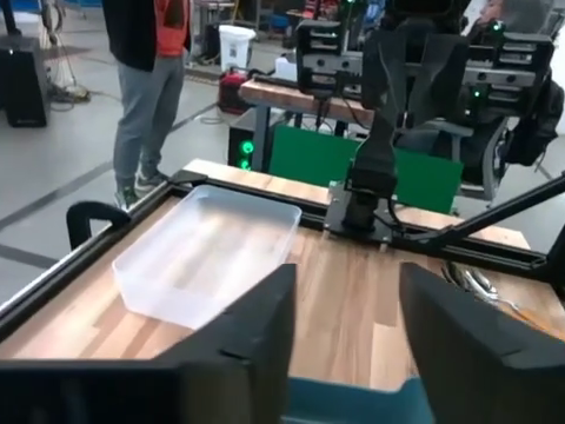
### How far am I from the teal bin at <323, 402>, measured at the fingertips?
326mm away.

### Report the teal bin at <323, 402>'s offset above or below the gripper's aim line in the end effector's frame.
It's 256mm down.

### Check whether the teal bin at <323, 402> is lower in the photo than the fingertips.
Yes.

